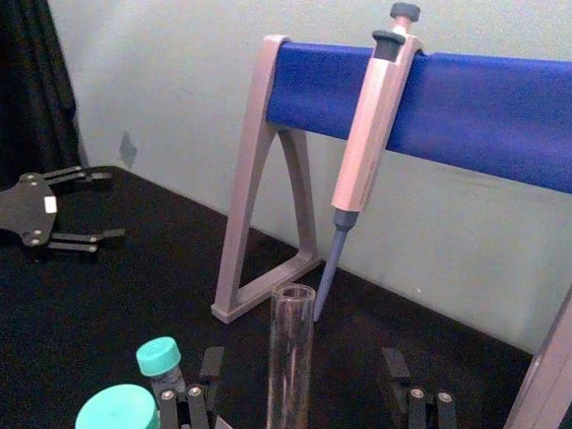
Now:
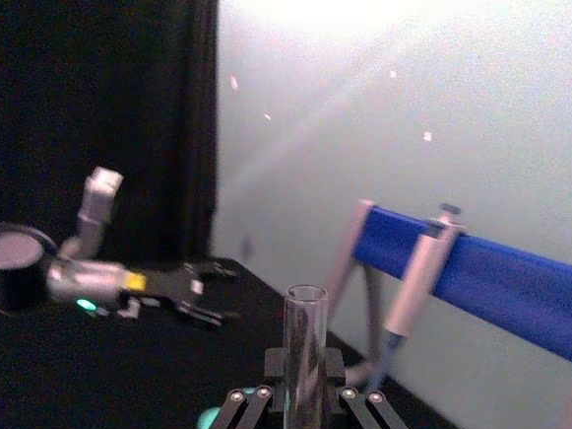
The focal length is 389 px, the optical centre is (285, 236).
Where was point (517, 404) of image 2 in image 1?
[473, 264]
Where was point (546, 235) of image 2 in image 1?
[510, 50]
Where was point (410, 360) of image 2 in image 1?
[347, 240]
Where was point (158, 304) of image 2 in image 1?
out of view
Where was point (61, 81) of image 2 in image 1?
out of view
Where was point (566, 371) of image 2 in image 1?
[529, 216]
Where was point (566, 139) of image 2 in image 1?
out of view
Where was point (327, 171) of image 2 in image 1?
[208, 19]
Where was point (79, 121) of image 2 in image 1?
out of view
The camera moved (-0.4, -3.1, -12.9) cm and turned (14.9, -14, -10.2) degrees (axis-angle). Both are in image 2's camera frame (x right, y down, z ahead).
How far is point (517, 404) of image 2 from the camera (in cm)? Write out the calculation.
Same point in image 1: (473, 264)
Lens distortion: small
Without the rotation = (473, 264) rotated by (-14.9, 14, 10.2) degrees = (609, 438)
Disparity in x = 609 − 517 = 92 px
Pixels from centre = 609 − 285 = 324 px
Depth = (focal length × move right − pixels from centre × move ahead) / disparity = (389 × (-0.4) − 324 × (-12.9)) / 92 = (-155.6 − (-4179.6)) / 92 = 4024 / 92 = 43.7 cm
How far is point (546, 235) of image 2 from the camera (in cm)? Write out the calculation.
Same point in image 1: (510, 50)
Lens distortion: small
Without the rotation = (510, 50) rotated by (-14.9, 14, 10.2) degrees = (660, 194)
Disparity in x = 660 − 546 = 114 px
Pixels from centre = 660 − 285 = 375 px
Depth = (focal length × move right − pixels from centre × move ahead) / disparity = (389 × (-0.4) − 375 × (-12.9)) / 114 = (-155.6 − (-4837.5)) / 114 = 4681.9 / 114 = 41.1 cm
